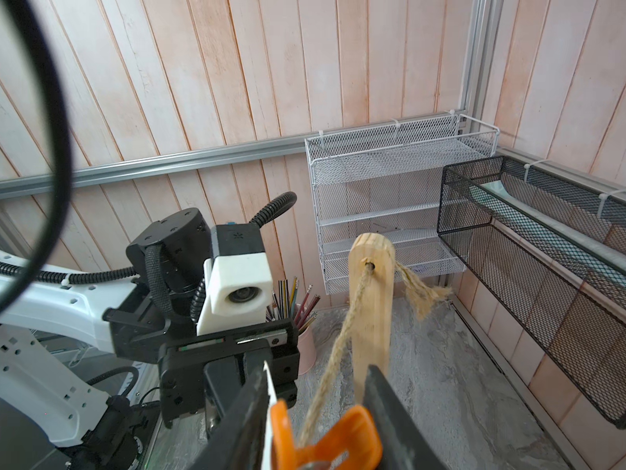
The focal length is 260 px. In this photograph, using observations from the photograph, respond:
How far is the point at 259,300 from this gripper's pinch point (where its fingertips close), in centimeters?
7.4

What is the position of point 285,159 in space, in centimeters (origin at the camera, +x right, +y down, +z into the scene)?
(-5.9, -14.9, 55.3)

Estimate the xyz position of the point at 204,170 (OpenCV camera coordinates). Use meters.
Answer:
(-0.227, -0.126, 0.552)

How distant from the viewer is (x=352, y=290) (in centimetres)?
17.3

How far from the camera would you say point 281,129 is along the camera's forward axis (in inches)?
20.73

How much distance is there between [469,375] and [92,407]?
2.204ft

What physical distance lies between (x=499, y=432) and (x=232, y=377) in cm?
52.1

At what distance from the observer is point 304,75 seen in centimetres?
48.5

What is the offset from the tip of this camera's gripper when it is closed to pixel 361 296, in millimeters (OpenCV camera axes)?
(28, -14, 67)

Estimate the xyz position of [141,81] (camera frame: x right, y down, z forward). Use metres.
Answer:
(-0.307, -0.257, 0.474)

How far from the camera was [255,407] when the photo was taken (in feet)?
0.247

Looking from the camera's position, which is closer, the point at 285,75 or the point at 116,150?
the point at 285,75

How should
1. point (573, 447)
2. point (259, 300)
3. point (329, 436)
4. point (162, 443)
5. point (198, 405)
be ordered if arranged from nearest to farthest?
point (329, 436)
point (259, 300)
point (198, 405)
point (573, 447)
point (162, 443)

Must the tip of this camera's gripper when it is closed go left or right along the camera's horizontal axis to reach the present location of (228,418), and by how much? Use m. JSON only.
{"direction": "left", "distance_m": 0.025}

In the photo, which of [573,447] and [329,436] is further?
[573,447]

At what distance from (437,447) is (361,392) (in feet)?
1.208

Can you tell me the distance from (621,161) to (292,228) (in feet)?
1.760

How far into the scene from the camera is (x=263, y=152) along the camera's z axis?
0.529 m

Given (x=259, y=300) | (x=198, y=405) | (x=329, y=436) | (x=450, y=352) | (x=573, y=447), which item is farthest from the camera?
(x=450, y=352)

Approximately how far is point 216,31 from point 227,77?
0.212 feet

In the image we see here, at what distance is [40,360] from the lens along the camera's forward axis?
35.6cm

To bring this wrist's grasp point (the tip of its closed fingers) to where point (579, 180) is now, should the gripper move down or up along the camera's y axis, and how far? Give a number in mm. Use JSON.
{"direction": "up", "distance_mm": 116}

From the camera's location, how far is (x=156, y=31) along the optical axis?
17.44 inches

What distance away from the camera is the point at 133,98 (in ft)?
1.590

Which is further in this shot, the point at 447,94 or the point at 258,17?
the point at 447,94

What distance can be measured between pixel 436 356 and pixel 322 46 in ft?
2.074

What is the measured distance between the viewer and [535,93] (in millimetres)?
408
